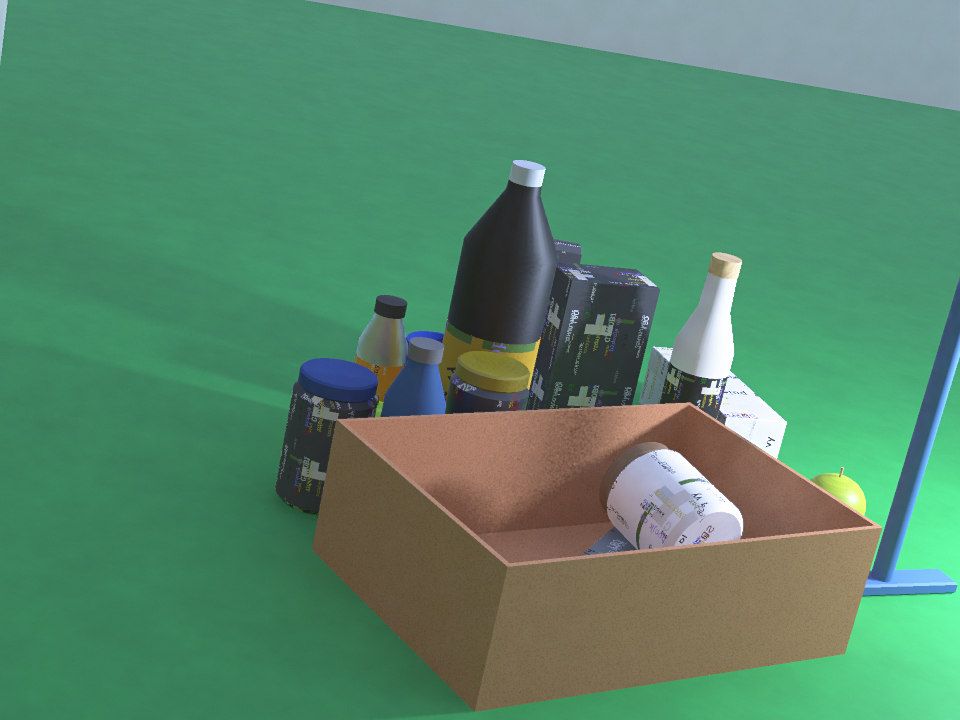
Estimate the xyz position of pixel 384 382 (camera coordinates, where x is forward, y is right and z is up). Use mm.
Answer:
(1779, -91, -21)

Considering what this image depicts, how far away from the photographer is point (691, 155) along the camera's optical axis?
3.385 meters

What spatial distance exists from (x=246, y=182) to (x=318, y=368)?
1037 millimetres

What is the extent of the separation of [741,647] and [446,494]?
0.289 meters

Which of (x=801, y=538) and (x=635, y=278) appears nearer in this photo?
(x=801, y=538)

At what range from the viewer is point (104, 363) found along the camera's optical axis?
73.68 inches

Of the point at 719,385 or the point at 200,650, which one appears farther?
the point at 719,385

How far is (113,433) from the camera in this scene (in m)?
1.715

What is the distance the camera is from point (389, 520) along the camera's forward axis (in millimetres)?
1468

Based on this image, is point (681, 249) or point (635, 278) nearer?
point (635, 278)

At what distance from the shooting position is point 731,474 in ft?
5.560

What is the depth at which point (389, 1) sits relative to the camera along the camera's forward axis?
414.7cm

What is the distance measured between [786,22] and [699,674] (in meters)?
3.068

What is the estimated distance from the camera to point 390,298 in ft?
5.840

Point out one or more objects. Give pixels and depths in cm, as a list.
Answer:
- box (592, 337): 189.0 cm

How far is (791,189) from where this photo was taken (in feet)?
10.776

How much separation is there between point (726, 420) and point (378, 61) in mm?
1903

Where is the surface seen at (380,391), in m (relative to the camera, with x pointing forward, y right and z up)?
(1.781, -0.095, -0.030)
